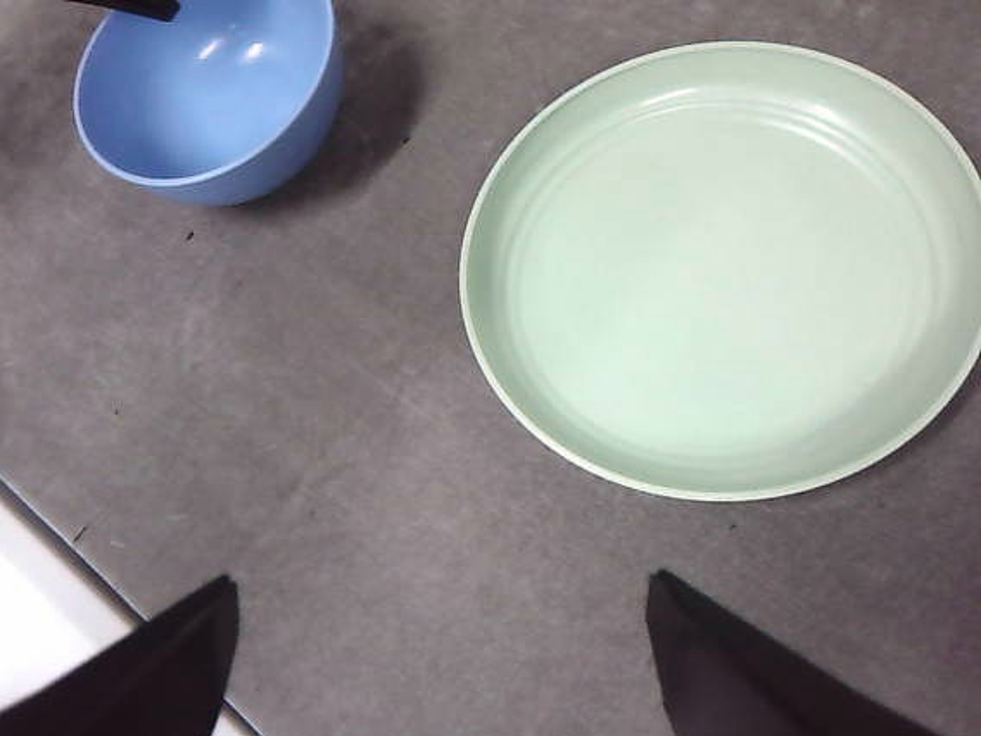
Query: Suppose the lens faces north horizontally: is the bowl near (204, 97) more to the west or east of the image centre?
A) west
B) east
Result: A) west
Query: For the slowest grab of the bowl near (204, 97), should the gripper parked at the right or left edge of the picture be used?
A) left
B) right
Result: B) right
